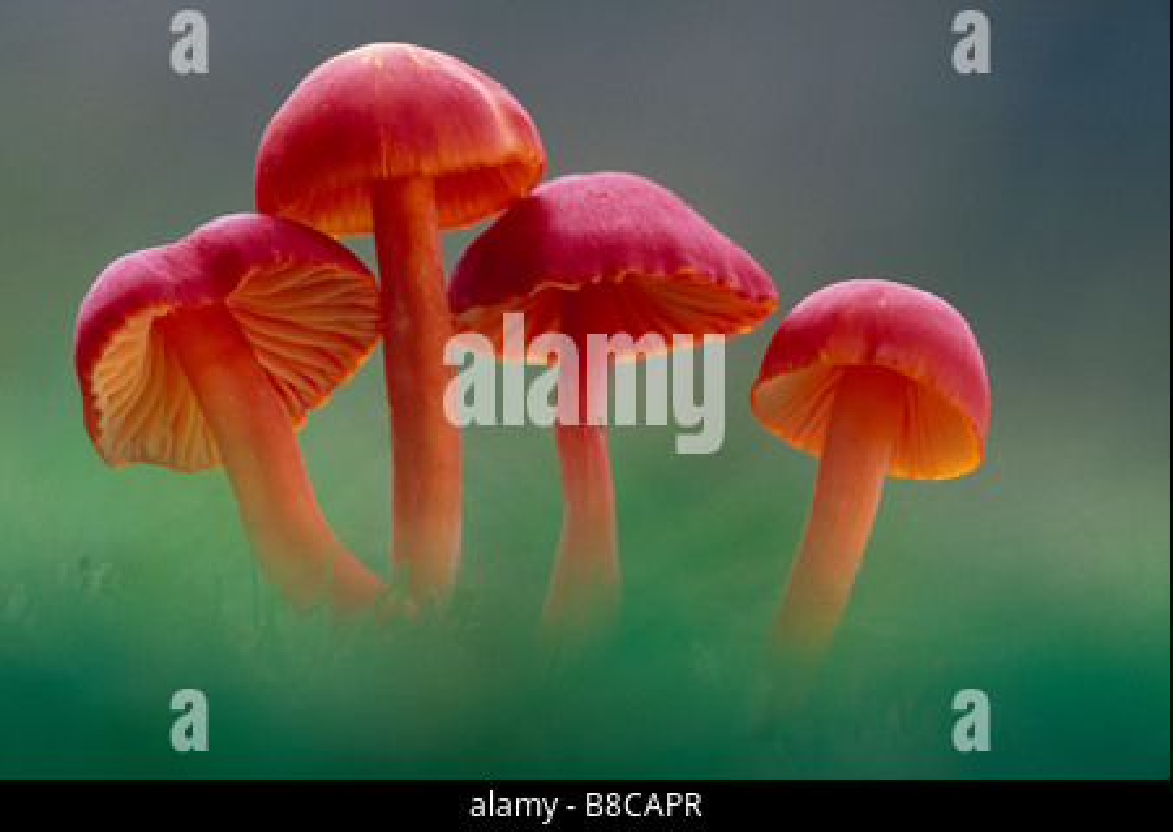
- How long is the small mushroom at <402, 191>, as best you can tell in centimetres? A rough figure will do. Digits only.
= 5
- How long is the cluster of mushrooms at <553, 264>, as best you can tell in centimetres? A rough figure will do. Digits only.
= 8
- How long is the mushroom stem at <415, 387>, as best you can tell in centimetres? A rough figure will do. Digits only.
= 4
